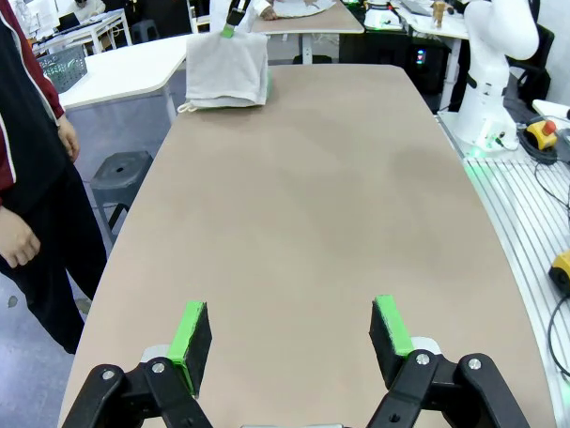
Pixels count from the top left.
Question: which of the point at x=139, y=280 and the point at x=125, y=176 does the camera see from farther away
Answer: The farther one is the point at x=125, y=176.

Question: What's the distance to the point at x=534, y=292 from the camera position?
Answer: 0.526 metres or so.

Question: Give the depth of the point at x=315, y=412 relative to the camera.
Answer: Estimated at 0.313 metres.

